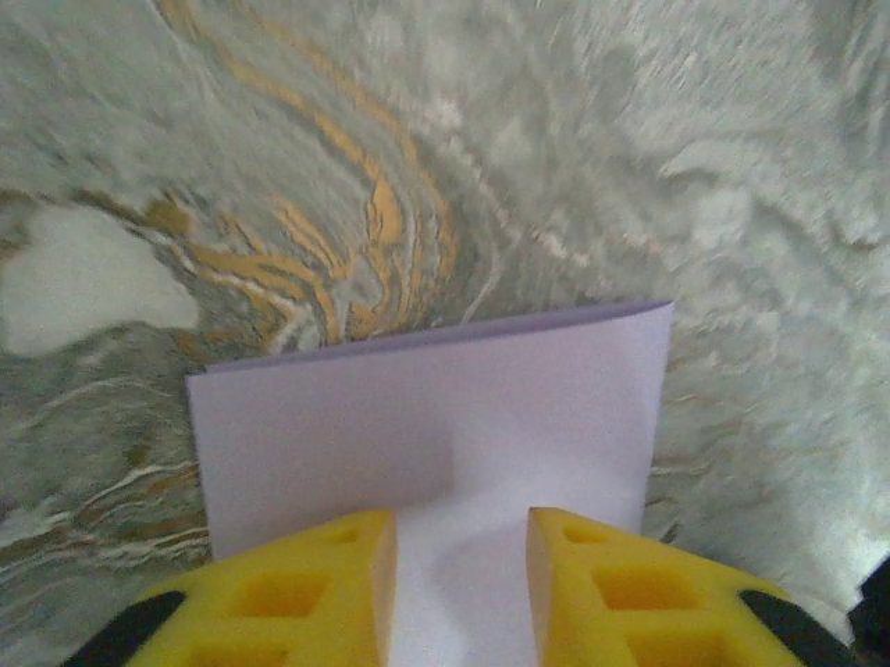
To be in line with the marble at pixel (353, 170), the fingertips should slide 1.6 centimeters left.
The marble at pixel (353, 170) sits 8.3 centimeters from the camera.
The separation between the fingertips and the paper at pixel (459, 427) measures 2.0 centimeters.
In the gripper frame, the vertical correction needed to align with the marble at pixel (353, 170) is 5.8 centimeters up.
